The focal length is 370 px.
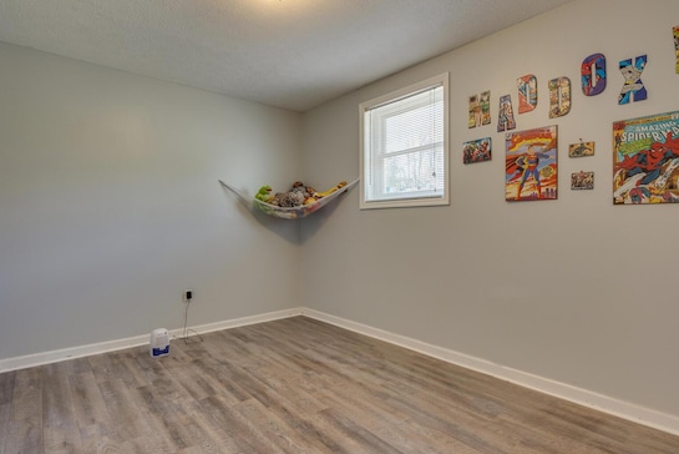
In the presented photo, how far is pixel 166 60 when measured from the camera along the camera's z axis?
3.08m

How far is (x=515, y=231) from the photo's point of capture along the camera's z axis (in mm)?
2643

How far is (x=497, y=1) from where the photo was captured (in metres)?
2.34

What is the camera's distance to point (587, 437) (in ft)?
6.43

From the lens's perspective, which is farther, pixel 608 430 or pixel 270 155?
pixel 270 155

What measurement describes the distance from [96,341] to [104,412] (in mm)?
1211

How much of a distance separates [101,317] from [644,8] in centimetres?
437

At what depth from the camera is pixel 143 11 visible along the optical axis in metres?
2.37

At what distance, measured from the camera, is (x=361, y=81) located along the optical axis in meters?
3.65

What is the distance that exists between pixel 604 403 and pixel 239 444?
2.08 metres

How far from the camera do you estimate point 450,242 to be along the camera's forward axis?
9.91 ft

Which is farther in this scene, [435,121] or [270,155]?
[270,155]

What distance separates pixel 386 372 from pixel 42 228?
9.61 feet

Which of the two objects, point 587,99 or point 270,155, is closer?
point 587,99

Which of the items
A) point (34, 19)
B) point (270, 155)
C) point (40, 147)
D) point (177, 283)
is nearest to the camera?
point (34, 19)

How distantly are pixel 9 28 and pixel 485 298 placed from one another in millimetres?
3937

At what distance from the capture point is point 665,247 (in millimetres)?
2045

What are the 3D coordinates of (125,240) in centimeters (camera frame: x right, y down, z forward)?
(-194, 12, 329)

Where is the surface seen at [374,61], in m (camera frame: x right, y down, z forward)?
(0.29, -1.41, 3.18)

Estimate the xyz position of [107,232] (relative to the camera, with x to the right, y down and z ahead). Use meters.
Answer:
(-2.05, 0.05, 3.20)

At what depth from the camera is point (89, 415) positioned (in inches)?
82.4

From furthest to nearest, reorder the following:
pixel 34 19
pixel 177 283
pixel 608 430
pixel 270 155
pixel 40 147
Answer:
pixel 270 155, pixel 177 283, pixel 40 147, pixel 34 19, pixel 608 430

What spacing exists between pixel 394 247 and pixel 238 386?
1.77 metres
